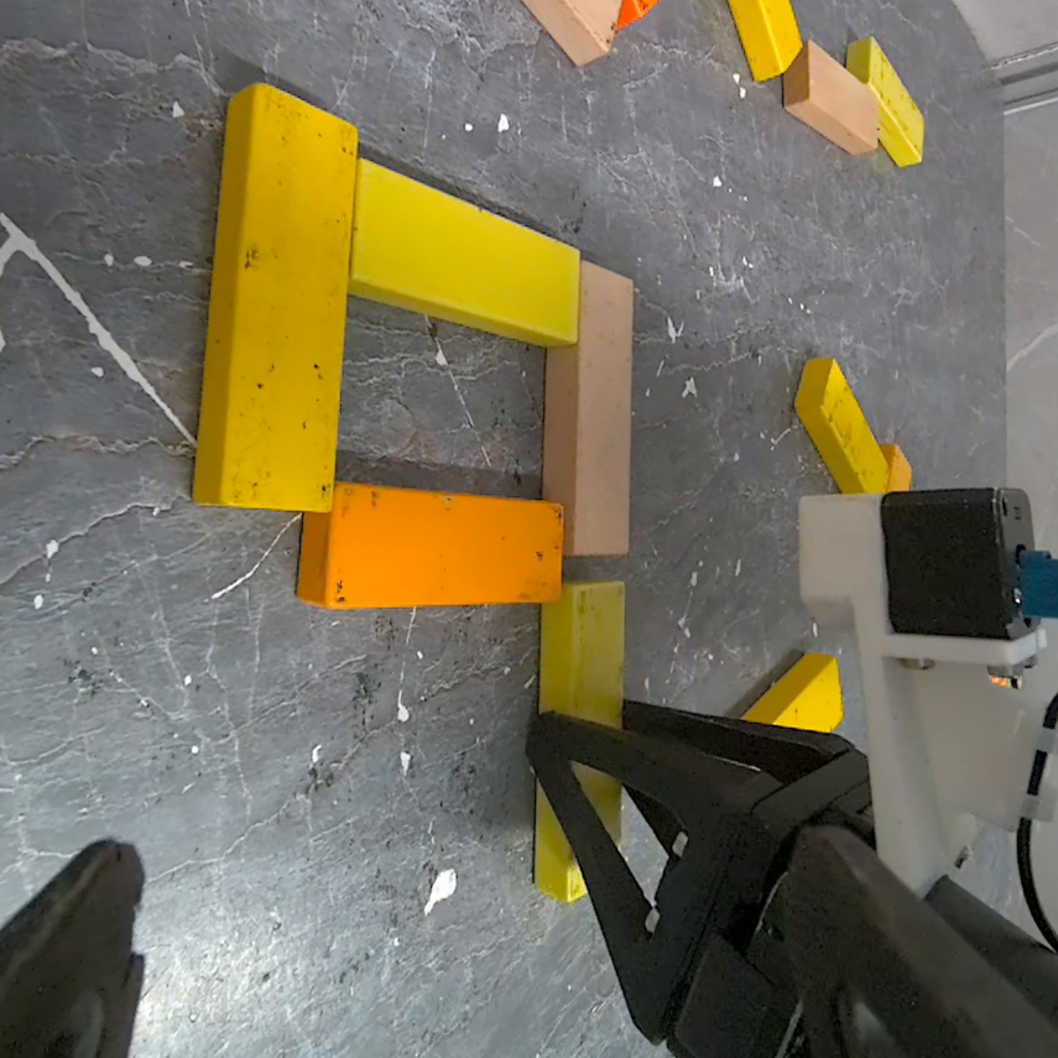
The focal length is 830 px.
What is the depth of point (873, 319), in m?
0.48
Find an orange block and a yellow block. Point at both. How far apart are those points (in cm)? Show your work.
Orange block: at (402, 548), depth ≈ 21.0 cm
Yellow block: at (443, 260), depth ≈ 22.3 cm
Gap across the image ≈ 7.1 cm
Depth gap = 22.3 − 21.0 = 1.3 cm
Total distance = √(gap across the image² + depth gap²) = √(7.1² + 1.3²) = 7.2 cm
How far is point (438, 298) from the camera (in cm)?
22.1
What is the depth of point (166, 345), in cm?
18.3
